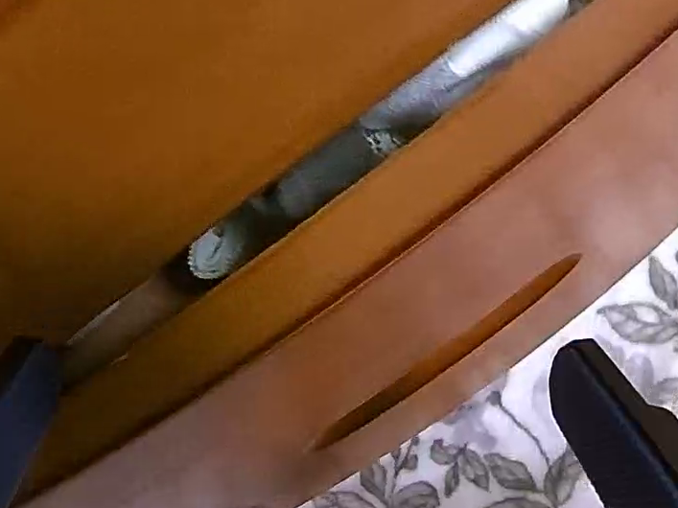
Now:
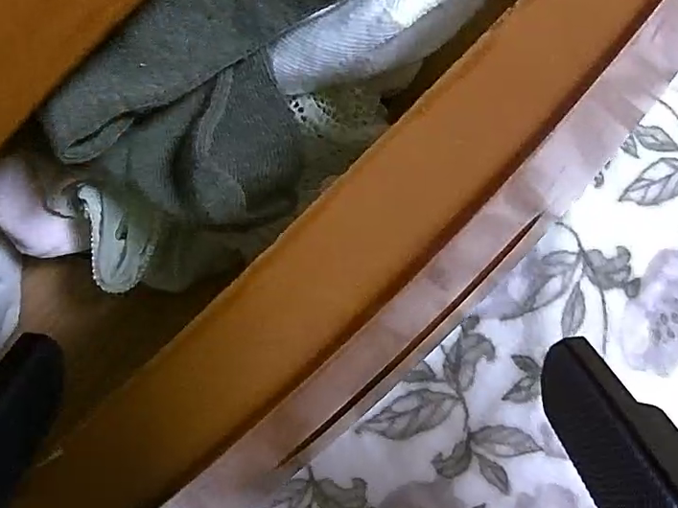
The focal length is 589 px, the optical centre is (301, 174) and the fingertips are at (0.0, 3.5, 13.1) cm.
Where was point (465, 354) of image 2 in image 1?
[566, 469]
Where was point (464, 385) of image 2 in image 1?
[561, 499]
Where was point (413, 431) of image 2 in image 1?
out of view
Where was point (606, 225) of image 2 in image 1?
out of view
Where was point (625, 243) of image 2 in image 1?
out of view
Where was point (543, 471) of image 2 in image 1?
out of view
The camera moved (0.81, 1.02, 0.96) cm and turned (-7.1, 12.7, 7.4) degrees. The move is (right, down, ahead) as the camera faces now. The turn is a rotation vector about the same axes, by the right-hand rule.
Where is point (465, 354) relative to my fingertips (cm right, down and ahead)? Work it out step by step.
Same point in image 1: (566, 469)
Lens distortion: too large to triangulate
Estimated depth ~ 29.6 cm
Right of the camera ~ 8.8 cm
Down from the camera ~ 9.6 cm
Offset = (right, down, depth) - fingertips = (8.8, 9.6, 29.6) - (0.0, 3.5, 13.1) = (8.8, 6.1, 16.5) cm
Between the fingers? no
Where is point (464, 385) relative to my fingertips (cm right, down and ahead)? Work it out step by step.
Same point in image 1: (561, 499)
Lens distortion: too large to triangulate
Estimated depth ~ 29.1 cm
Right of the camera ~ 8.7 cm
Down from the camera ~ 11.2 cm
Offset = (right, down, depth) - fingertips = (8.7, 11.2, 29.1) - (0.0, 3.5, 13.1) = (8.7, 7.7, 16.0) cm
Between the fingers? no
